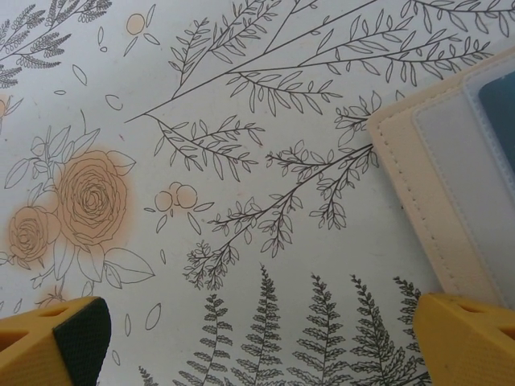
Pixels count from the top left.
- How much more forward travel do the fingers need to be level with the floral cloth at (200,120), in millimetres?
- 52 mm.
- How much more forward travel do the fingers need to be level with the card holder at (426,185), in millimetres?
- 15 mm.
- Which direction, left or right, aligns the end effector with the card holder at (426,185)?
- Right.
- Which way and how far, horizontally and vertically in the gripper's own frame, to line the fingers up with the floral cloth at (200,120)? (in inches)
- Left: 1 in / up: 2 in.
